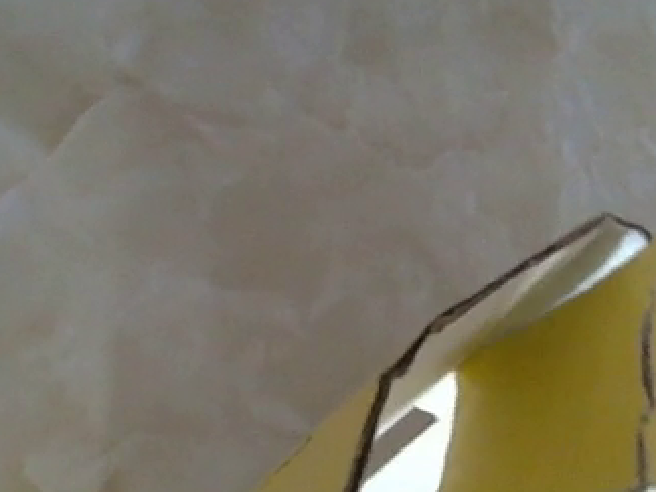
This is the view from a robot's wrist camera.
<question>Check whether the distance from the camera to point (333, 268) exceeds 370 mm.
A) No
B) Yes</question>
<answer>A) No</answer>
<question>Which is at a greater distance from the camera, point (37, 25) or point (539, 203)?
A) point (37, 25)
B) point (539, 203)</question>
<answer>B) point (539, 203)</answer>
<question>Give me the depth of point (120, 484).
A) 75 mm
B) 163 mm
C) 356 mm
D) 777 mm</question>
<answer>B) 163 mm</answer>
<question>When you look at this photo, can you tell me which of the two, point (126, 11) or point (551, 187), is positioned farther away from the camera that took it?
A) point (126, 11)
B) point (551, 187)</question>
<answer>B) point (551, 187)</answer>
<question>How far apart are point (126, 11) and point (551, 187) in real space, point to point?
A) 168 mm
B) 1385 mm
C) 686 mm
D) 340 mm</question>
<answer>A) 168 mm</answer>
